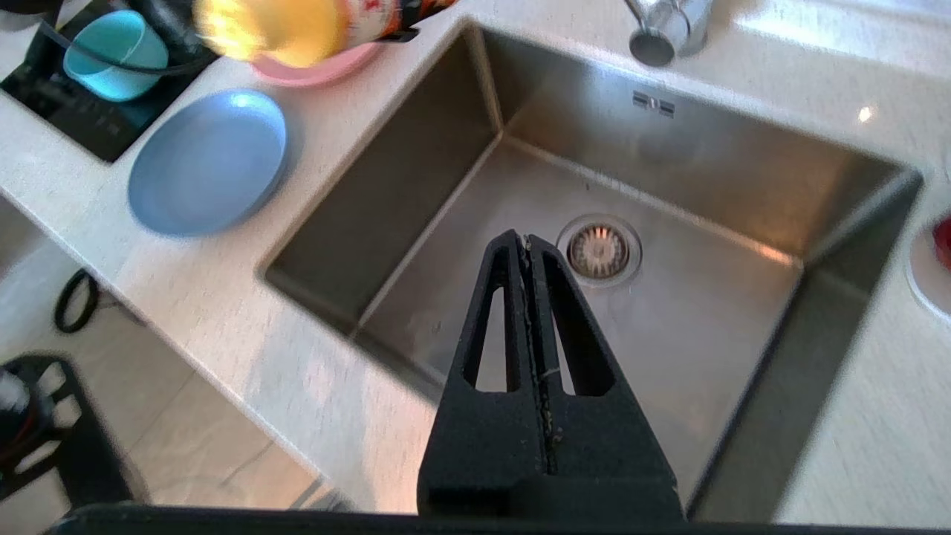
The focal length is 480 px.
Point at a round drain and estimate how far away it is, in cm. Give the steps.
Pixel: (599, 244)
Edges: (582, 216), (620, 280)
Size in pixels = sqrt((620 - 582)^2 + (280 - 216)^2) = 74 px
True size ≈ 11.0 cm
Distance = focal length * true size / size in pixels = 480 * 11.0 / 74 = 71.4 cm
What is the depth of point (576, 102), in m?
0.615
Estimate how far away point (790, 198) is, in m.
0.534
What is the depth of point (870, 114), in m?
0.438
